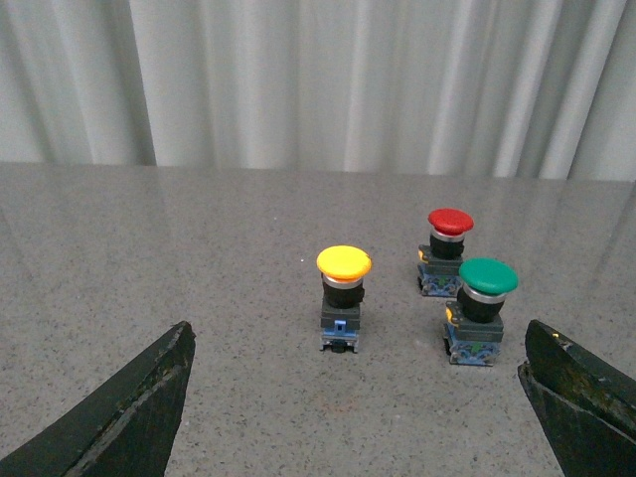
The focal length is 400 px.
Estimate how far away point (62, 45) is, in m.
0.587
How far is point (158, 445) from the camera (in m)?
0.081
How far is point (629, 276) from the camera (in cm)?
40.5
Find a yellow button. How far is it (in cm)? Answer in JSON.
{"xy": [341, 262], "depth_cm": 28.1}
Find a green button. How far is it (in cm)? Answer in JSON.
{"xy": [487, 275], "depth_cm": 26.5}
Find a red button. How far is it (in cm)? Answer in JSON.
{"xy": [449, 221], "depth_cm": 33.7}
